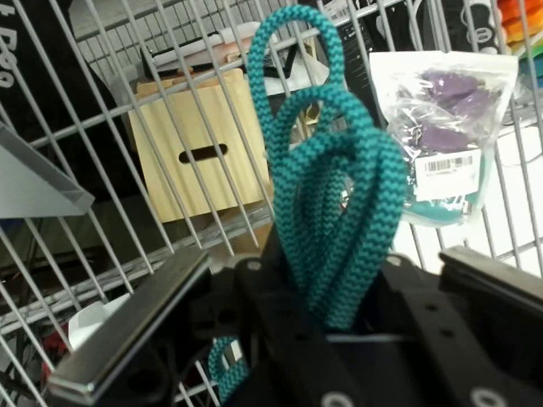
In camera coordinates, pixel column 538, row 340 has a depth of 4.1 inches.
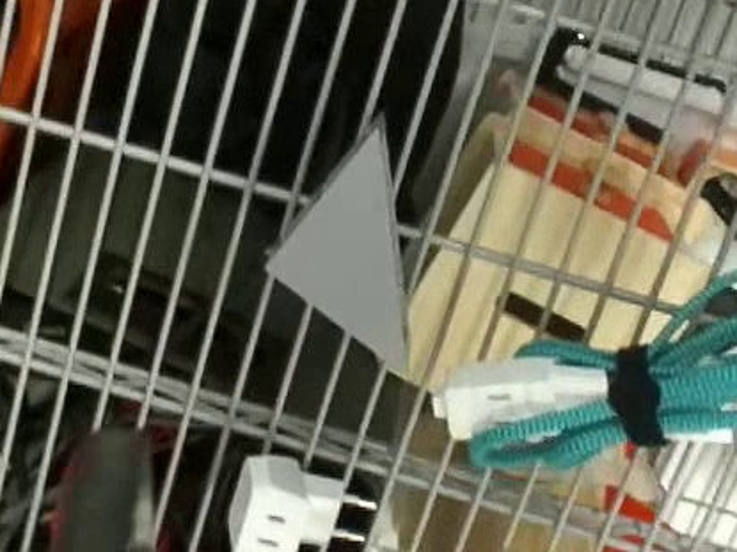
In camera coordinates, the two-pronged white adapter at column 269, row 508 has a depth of 23.1 inches.
